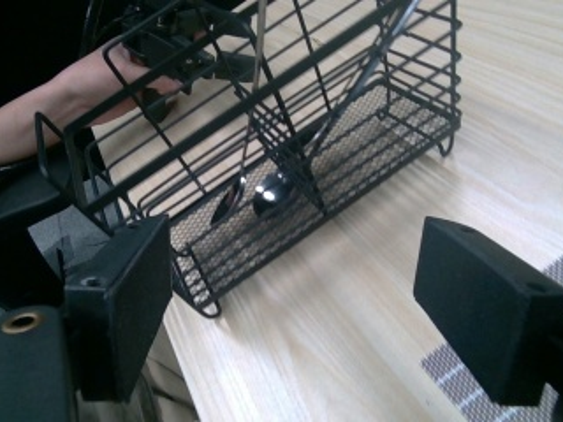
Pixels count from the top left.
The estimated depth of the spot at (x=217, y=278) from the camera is 27 centimetres.
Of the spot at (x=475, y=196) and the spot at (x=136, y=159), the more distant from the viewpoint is the spot at (x=136, y=159).
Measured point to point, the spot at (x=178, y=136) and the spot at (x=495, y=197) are 29 centimetres apart.
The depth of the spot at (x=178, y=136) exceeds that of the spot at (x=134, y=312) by 32 centimetres.
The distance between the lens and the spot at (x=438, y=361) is 20 centimetres.
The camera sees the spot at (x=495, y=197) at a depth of 24 centimetres.
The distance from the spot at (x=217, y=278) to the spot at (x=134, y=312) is 20 centimetres.
